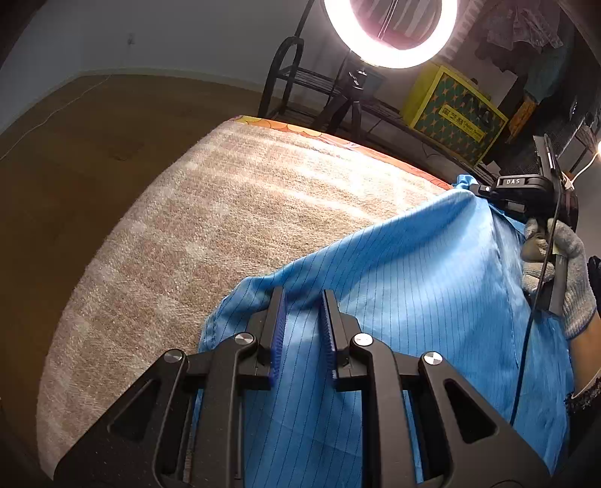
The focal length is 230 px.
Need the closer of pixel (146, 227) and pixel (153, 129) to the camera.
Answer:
pixel (146, 227)
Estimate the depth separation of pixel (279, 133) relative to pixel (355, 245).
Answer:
around 9.5cm
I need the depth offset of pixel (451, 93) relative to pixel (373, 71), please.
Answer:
around -10.4cm
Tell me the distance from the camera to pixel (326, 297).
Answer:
around 11.2cm
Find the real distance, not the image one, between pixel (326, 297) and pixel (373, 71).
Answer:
around 78.7cm
